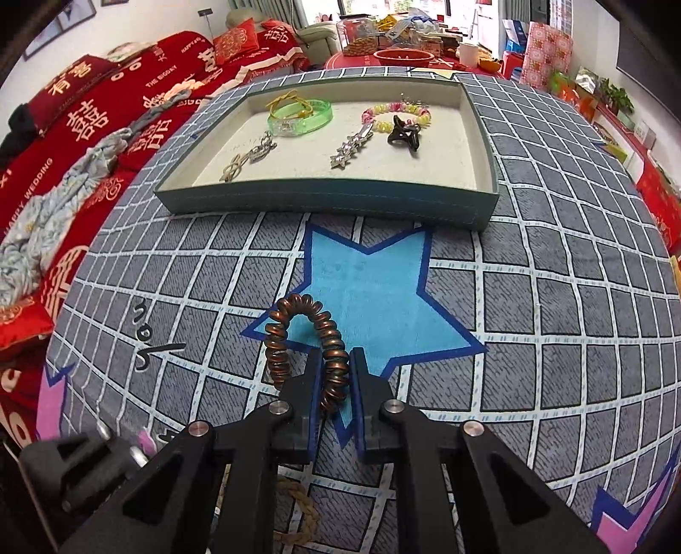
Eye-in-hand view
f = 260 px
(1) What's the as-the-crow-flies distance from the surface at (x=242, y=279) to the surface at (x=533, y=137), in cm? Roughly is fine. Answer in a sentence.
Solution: The Euclidean distance from the surface at (x=242, y=279) to the surface at (x=533, y=137) measures 33 centimeters.
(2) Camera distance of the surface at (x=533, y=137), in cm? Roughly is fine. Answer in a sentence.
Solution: Relative to the camera, the surface at (x=533, y=137) sits at a depth of 19 centimeters.
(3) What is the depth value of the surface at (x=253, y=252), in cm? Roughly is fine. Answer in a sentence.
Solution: The z-distance from the camera to the surface at (x=253, y=252) is 18 centimeters.
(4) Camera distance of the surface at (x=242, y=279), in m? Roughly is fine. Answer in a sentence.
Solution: The surface at (x=242, y=279) appears at a camera distance of 0.17 meters.
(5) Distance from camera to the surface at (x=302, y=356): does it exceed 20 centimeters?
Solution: nope
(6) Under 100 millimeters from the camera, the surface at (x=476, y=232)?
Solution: nope
